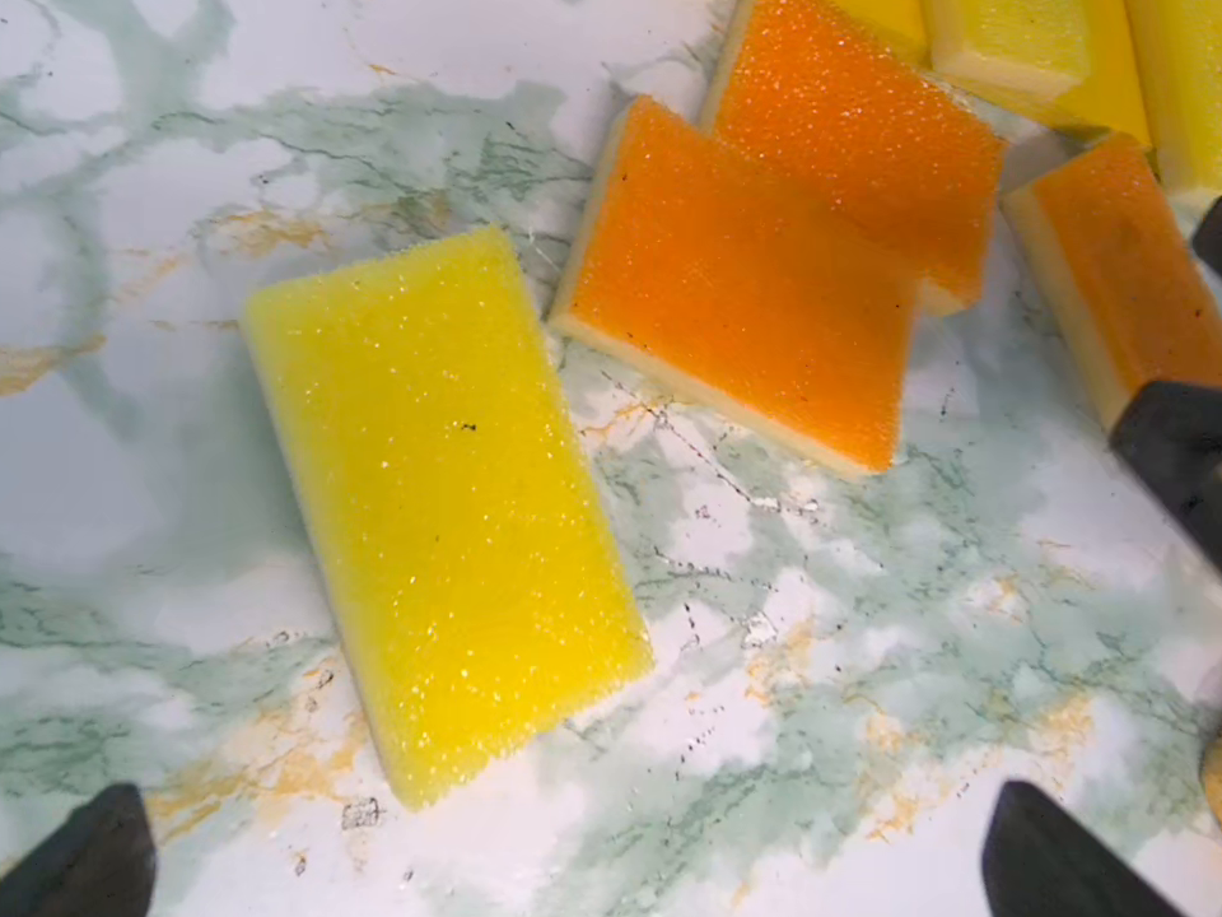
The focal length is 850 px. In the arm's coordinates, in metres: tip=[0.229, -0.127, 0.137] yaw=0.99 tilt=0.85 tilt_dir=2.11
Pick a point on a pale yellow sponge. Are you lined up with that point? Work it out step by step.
Pale yellow sponge: pixel (413, 394)
Spot straight below the gripper: (316, 705)
Gap right in the image ~ 0.014 m
Gap up in the image ~ 0.069 m
Image right, in the arm's axes = (cos(yaw), sin(yaw)) = (cos(0.99), sin(0.99)) = (0.549, 0.836)
Image up, in the arm's axes = (-sin(yaw), cos(yaw)) = (-0.836, 0.549)
Move = gap right * image right + gap up * image up = 0.014 * (0.549, 0.836) + 0.069 * (-0.836, 0.549) = (-0.050, 0.050) m
Target = tip + move = (0.229, -0.127) + (-0.050, 0.050) = (0.179, -0.077) m
Length of the move = sqrt((-0.050)**2 + 0.050**2) = 0.071 m
Lined up (within 0.02 m)? 0.071 >= 0.02, so no
